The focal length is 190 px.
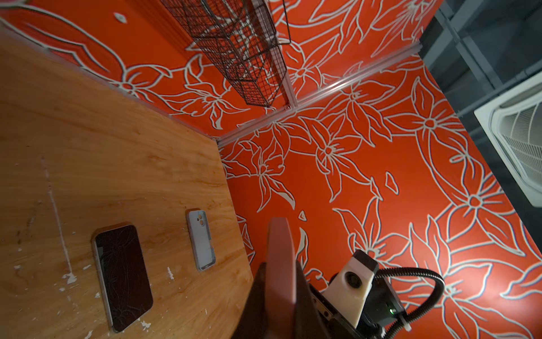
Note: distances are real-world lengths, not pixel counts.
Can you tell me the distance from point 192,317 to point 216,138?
2.175ft

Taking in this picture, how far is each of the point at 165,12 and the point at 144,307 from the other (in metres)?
0.521

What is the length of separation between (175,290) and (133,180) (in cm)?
24.0

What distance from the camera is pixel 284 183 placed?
2.771 feet

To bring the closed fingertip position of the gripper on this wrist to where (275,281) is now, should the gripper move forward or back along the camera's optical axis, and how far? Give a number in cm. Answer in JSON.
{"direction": "back", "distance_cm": 2.7}

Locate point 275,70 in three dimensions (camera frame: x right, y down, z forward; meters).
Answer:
(0.000, -0.283, 0.620)

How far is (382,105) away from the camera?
787 millimetres

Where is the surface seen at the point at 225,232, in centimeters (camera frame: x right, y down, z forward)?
(-17.7, 23.0, 67.3)

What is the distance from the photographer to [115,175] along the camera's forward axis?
37.8 centimetres

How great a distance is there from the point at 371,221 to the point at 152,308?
714 mm

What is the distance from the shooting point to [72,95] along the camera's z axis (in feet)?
1.171

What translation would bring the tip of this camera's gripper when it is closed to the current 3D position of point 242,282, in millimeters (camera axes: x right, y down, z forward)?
(-114, 338, 564)

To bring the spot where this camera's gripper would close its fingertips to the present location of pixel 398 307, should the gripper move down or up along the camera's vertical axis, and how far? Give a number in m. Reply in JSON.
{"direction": "down", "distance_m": 0.143}

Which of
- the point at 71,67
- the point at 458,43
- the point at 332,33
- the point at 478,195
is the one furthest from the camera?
the point at 458,43

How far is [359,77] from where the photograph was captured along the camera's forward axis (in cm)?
81.8

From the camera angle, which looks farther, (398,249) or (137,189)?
(398,249)

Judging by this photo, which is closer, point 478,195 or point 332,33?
point 332,33

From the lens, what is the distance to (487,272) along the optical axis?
627 mm

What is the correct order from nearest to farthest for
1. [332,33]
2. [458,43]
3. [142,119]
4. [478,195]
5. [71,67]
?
[71,67] < [142,119] < [332,33] < [478,195] < [458,43]

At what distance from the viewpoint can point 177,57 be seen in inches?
18.64

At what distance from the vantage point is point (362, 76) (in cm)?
81.5

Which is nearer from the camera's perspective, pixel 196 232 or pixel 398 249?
pixel 196 232

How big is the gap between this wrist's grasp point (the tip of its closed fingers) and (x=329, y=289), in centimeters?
20.0

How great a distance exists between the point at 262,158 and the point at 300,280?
81.4 cm

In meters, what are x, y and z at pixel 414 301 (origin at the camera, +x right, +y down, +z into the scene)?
(0.487, 0.455, 0.665)

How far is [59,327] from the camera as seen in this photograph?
24.2 centimetres

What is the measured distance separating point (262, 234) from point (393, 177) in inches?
22.76
